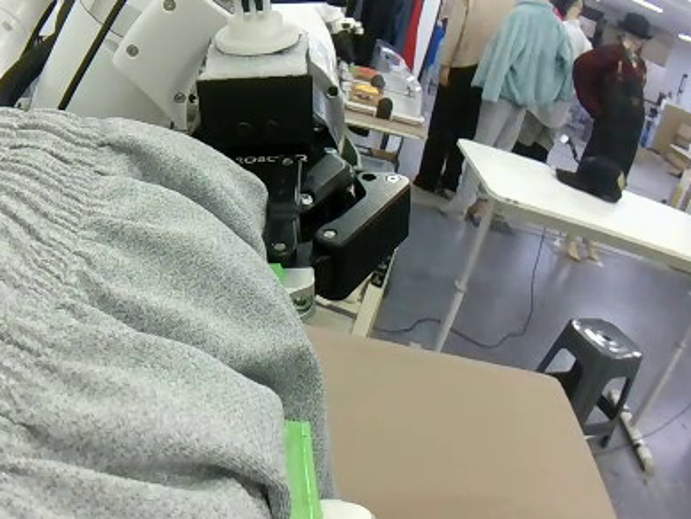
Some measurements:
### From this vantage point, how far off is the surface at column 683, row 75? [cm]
approx. 583.6 centimetres

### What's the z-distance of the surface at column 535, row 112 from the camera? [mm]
approx. 3979 millimetres

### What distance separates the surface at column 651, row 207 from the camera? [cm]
approx. 223.2 centimetres

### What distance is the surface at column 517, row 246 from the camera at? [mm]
approx. 4054 millimetres

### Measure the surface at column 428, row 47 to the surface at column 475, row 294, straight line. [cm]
approx. 197.0 centimetres

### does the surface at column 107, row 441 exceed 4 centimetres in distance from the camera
yes

